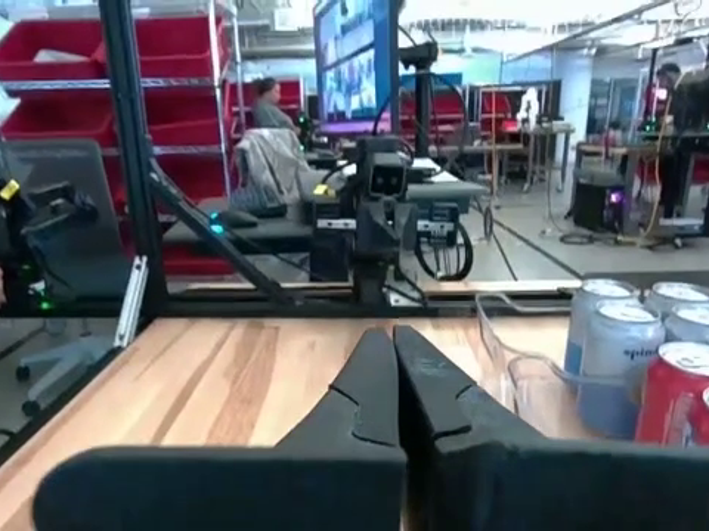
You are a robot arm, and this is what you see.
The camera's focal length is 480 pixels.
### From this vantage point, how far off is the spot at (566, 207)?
594.6cm

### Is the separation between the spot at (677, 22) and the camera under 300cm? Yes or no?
no

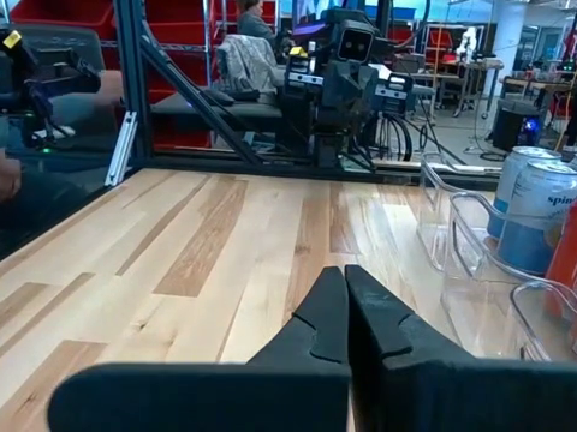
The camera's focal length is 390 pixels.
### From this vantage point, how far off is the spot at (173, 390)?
3.5cm

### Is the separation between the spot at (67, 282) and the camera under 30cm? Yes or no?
no

